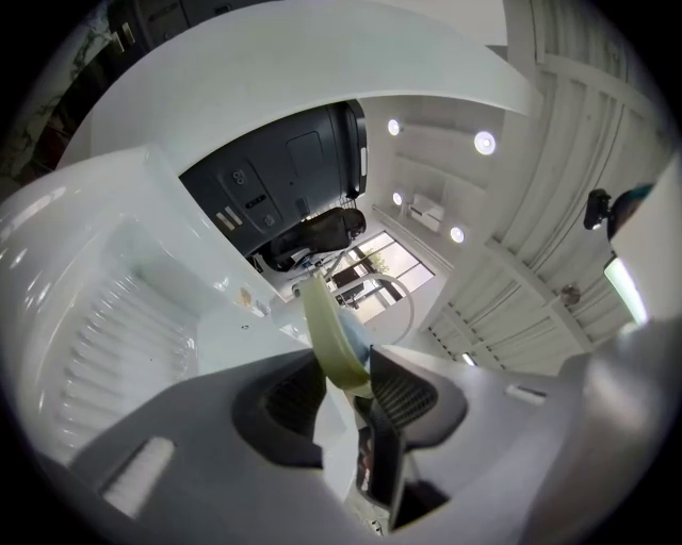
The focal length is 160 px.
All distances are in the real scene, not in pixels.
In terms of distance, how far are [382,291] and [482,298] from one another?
3659 millimetres

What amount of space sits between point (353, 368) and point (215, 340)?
1.052 feet

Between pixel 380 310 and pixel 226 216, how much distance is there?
5.34 m

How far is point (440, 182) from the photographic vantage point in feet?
14.04

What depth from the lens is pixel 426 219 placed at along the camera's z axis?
556.0 cm

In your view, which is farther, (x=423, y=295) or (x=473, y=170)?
(x=423, y=295)

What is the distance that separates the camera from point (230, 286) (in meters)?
0.26

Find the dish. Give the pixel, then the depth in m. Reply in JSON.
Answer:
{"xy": [325, 331], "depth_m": 0.086}

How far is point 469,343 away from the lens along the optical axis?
269.3 cm

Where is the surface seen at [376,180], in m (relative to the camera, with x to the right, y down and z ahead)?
(1.310, -3.642, 5.866)

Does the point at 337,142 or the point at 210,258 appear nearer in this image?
the point at 210,258

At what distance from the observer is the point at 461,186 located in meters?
3.68

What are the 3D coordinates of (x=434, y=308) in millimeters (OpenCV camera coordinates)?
(2103, 867, 3410)

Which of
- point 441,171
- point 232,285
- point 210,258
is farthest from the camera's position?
point 441,171

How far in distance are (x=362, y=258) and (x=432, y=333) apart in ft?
12.30

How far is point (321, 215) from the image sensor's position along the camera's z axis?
3.593 feet

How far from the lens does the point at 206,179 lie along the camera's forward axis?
37.6 cm

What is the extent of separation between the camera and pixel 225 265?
0.27 metres
